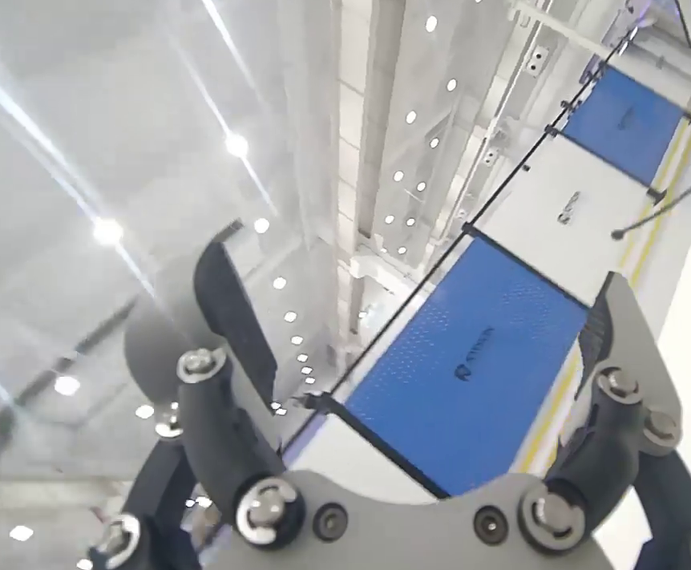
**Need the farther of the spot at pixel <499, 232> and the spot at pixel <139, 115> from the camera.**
The spot at pixel <139, 115>.

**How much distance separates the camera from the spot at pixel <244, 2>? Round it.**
3.8m.

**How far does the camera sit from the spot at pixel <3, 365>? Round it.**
4.1m.

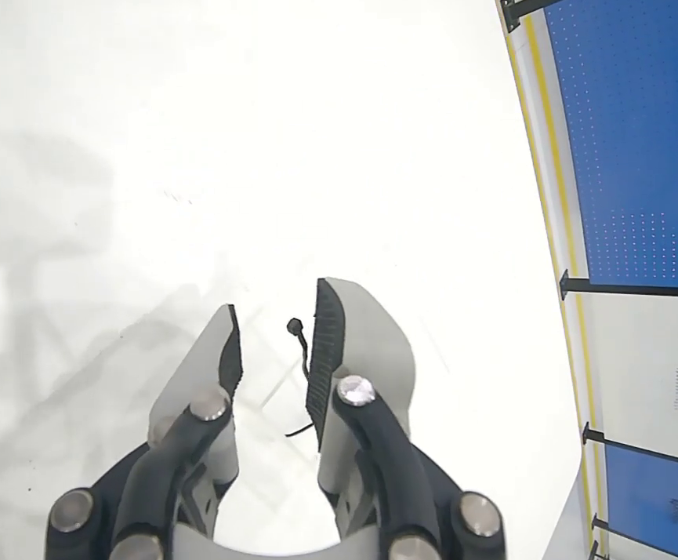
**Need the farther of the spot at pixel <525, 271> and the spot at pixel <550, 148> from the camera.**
The spot at pixel <550, 148>.

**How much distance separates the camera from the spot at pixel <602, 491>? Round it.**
3.1m.

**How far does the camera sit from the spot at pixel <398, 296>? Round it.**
0.3m.

